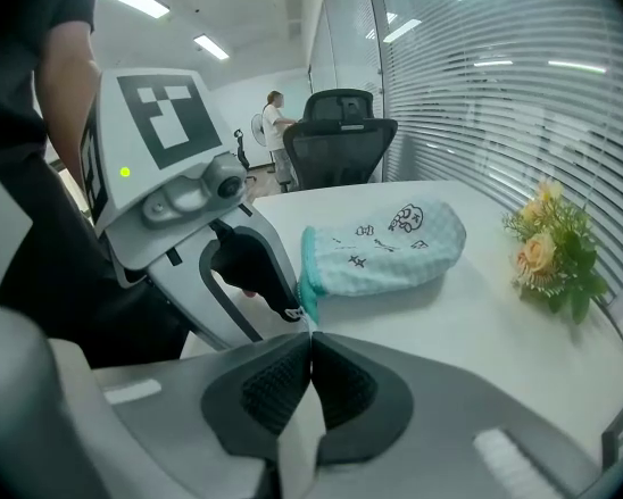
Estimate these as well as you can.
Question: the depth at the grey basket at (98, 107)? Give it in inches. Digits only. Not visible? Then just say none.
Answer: none

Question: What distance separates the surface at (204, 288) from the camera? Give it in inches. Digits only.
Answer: 4.2

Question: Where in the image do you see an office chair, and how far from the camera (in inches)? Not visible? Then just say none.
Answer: (340, 129), 23.6in

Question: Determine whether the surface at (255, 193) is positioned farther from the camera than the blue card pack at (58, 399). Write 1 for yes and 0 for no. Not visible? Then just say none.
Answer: none

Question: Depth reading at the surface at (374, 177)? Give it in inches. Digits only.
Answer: 41.9

